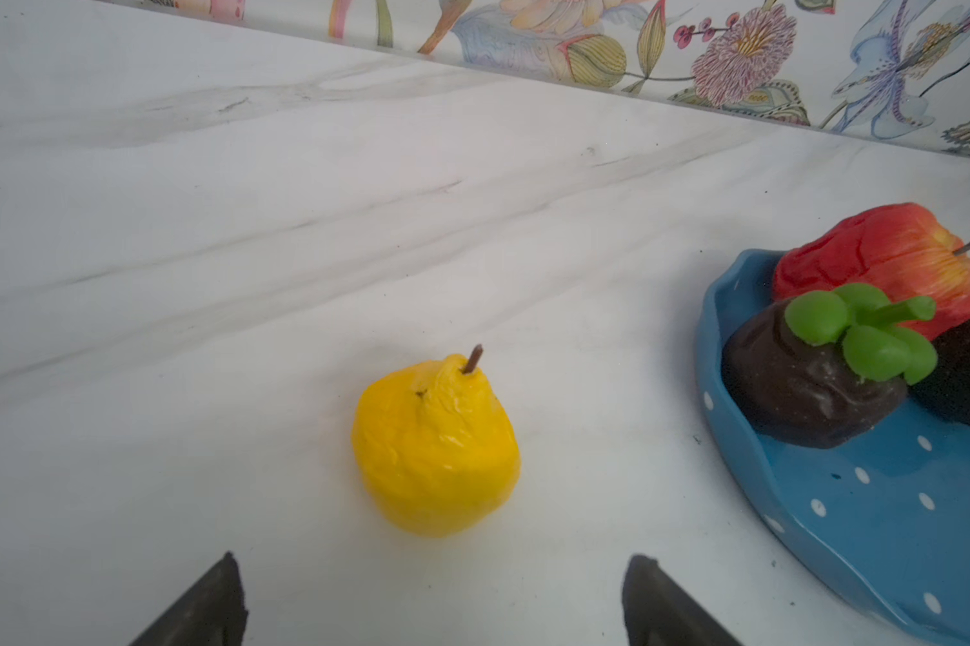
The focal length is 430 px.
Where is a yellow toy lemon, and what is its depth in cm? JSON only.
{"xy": [435, 448], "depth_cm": 12.4}
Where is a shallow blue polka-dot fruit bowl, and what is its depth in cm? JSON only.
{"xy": [921, 512], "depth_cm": 19.6}
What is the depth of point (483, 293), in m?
0.215
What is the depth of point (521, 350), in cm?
20.2
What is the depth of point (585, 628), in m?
0.149
